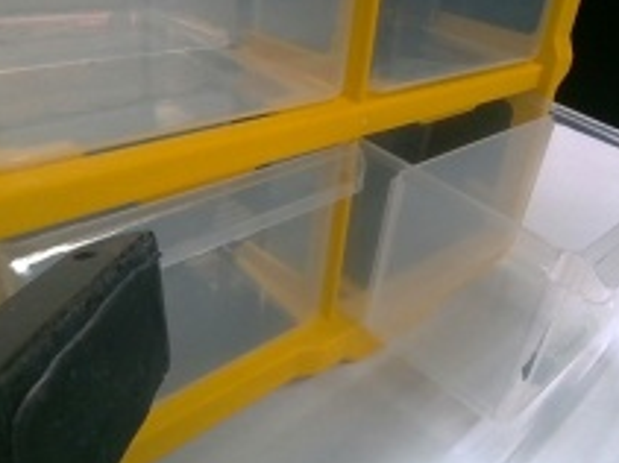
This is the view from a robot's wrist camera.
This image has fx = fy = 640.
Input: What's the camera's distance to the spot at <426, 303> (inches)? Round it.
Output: About 9 in.
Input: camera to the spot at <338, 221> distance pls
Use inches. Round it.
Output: About 9 in.
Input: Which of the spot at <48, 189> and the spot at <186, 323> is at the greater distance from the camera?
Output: The spot at <186, 323>.
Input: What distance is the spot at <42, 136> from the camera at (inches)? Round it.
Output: About 6 in.
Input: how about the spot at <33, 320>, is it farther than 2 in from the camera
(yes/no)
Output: Yes.
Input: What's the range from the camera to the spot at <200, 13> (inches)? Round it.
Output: About 7 in.
